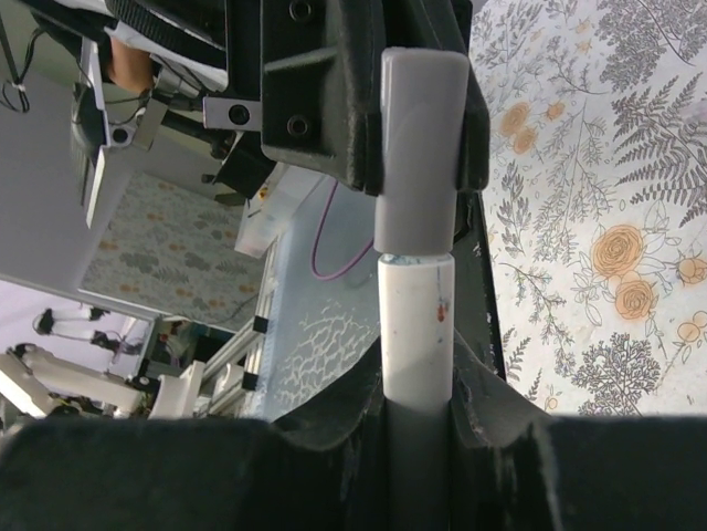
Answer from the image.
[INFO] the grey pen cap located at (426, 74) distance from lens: 3 in
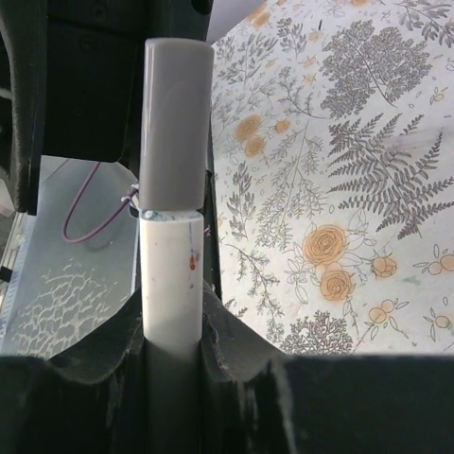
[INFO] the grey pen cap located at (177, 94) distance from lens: 3 in
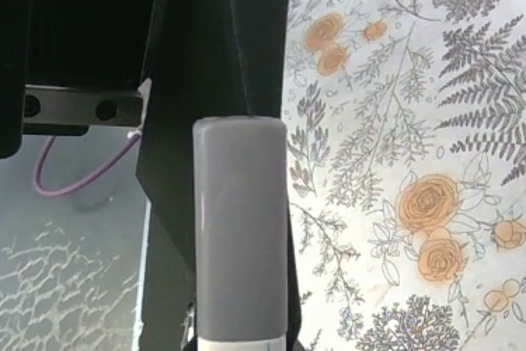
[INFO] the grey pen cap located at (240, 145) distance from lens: 3 in
